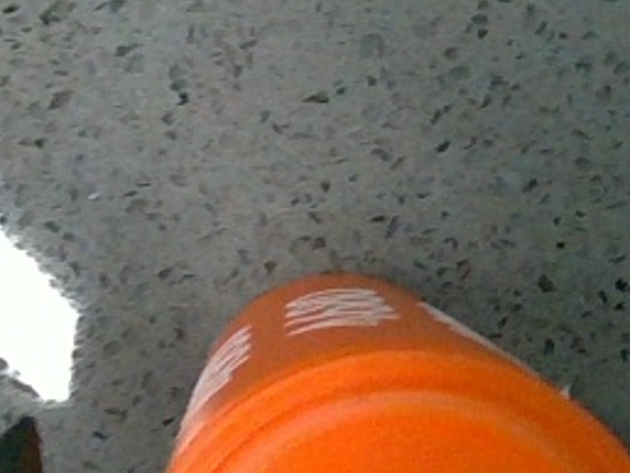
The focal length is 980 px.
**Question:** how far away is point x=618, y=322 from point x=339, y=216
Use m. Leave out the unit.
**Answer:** 0.05

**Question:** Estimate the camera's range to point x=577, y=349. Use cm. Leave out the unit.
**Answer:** 16

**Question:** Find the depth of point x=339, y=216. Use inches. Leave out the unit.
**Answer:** 6

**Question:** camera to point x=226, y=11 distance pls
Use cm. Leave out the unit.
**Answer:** 15

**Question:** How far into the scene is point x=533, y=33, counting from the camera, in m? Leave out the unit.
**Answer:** 0.16

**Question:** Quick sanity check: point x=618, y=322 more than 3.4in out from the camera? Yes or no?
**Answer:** Yes.

